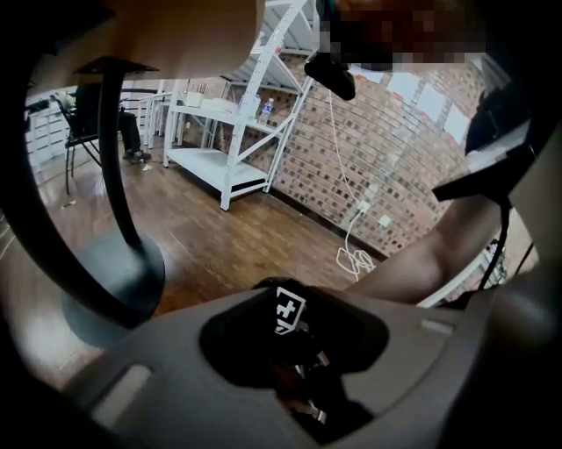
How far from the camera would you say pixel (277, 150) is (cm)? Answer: 104.3 centimeters.
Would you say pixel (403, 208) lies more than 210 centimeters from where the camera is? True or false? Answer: False.
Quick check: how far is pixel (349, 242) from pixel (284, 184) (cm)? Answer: 80.0 centimeters.
